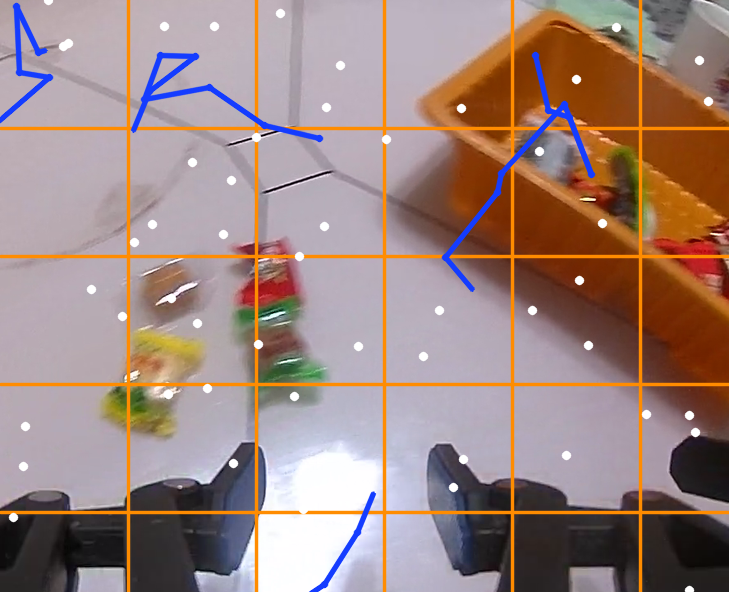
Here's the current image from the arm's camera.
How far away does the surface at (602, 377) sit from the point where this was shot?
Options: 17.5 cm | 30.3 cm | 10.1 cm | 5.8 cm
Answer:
30.3 cm
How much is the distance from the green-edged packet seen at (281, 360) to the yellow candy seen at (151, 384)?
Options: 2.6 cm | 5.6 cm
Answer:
5.6 cm
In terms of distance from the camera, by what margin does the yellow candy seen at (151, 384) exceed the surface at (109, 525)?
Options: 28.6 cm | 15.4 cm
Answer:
15.4 cm
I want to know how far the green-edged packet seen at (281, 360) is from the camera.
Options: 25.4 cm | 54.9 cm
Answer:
25.4 cm
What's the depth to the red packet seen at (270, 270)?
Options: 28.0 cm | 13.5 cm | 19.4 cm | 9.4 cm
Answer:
28.0 cm
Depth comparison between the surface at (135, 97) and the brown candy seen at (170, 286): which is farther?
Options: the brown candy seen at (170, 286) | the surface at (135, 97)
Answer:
the surface at (135, 97)
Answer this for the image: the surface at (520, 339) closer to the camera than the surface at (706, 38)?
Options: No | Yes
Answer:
Yes
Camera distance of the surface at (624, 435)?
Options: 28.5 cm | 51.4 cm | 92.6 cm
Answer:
28.5 cm
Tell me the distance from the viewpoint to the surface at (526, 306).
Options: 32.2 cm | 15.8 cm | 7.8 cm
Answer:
32.2 cm
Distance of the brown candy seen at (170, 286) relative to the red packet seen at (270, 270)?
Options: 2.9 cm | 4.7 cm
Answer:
4.7 cm
